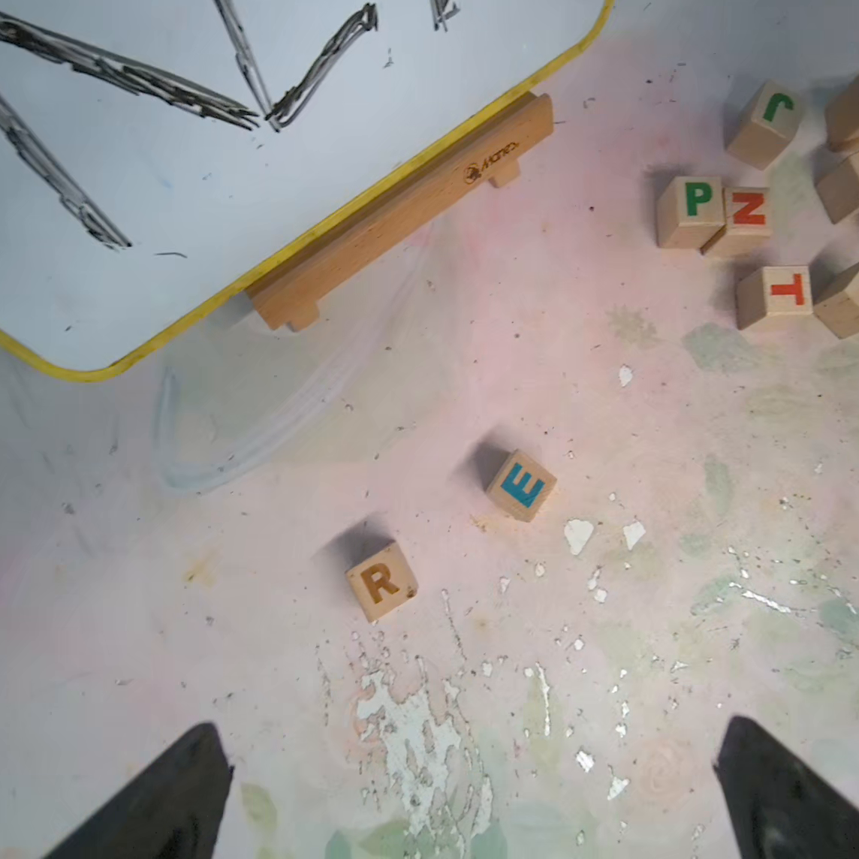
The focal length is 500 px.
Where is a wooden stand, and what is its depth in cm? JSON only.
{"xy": [284, 297], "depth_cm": 25.9}
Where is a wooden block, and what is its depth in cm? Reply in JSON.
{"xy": [384, 585], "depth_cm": 27.7}
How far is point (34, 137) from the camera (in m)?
0.183
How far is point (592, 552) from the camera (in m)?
0.313
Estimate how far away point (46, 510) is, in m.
0.299
